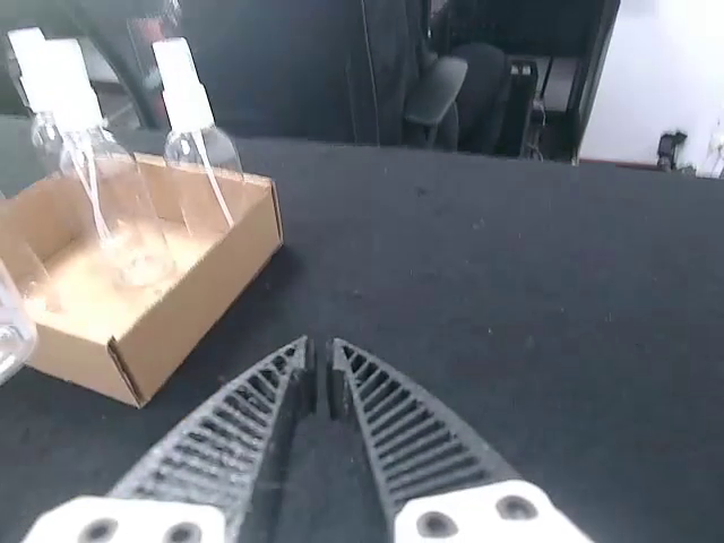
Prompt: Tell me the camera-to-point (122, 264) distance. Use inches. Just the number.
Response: 12.3

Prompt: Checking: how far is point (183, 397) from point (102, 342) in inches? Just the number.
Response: 2.1

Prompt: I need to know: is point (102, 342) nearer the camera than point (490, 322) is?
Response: Yep.

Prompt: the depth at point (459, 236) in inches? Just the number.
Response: 13.4

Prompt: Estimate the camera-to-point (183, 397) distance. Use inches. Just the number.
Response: 10.3

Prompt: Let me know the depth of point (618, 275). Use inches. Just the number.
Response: 12.0

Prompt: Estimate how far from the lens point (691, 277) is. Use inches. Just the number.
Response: 11.8

